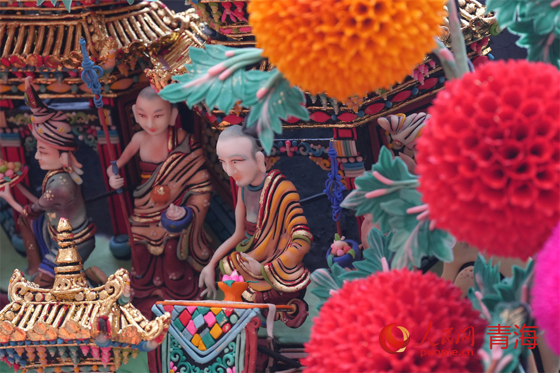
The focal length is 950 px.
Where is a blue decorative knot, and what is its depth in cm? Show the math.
Location: (91, 75)
Edges: (80, 37), (100, 107)
Size in pixels = √((100 − 80)² + (107 − 37)²) = 73 px
Physical size ≈ 10.8 cm
Depth = focal length × physical size ÷ size in pixels = 950 × 10.8 ÷ 73 = 140.5 cm
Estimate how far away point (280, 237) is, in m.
1.435
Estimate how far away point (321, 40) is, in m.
0.862
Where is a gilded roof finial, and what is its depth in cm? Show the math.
Location: (68, 265)
Edges: (64, 218), (69, 299)
Size in pixels = √((69 − 64)² + (299 − 218)²) = 81 px
Physical size ≈ 10.5 cm
Depth = focal length × physical size ÷ size in pixels = 950 × 10.5 ÷ 81 = 123.1 cm
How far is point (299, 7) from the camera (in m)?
0.862
